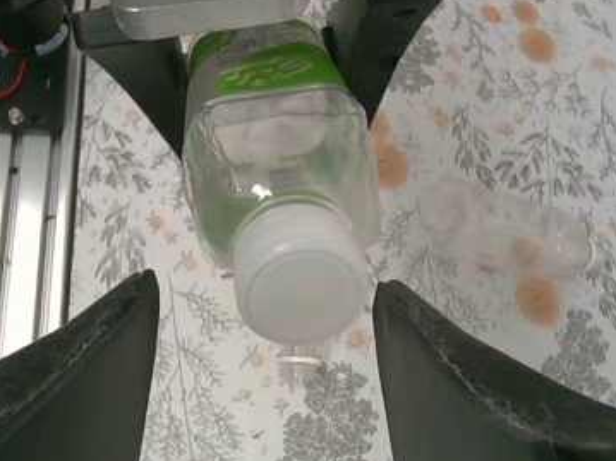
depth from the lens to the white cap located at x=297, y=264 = 15.2 centimeters
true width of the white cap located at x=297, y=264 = 3.1 centimeters
